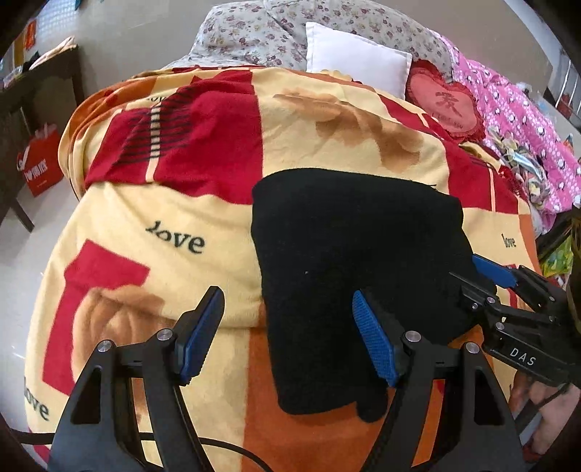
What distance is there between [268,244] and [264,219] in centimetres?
1.7

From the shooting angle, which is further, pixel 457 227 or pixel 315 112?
pixel 315 112

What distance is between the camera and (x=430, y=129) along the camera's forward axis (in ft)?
1.245

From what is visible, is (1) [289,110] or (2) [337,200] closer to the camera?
(2) [337,200]

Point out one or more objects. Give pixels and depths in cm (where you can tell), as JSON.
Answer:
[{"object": "red heart cushion", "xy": [447, 105], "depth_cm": 58.4}, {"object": "black pants", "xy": [349, 261], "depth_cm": 12.7}, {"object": "red bag", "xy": [40, 163]}, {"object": "white pillow", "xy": [356, 62], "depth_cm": 53.2}, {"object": "pink quilt", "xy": [523, 127]}]

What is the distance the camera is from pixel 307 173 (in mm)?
149

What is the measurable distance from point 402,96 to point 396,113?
0.428m

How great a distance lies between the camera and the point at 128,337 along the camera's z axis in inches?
4.79

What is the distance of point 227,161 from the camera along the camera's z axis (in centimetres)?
21.8

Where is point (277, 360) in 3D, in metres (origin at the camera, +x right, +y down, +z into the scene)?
(-0.006, 0.065, 0.106)

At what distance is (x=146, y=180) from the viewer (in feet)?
0.652

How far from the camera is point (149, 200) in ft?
0.632

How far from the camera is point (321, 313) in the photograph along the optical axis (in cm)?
11.4

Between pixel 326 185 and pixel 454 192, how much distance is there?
0.231 metres

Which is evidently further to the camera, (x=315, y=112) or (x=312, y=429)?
(x=315, y=112)

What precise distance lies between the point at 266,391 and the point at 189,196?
7.03 inches

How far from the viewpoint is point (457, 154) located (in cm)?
24.8

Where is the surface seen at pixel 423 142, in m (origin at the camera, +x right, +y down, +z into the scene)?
(0.180, -0.125, 0.238)
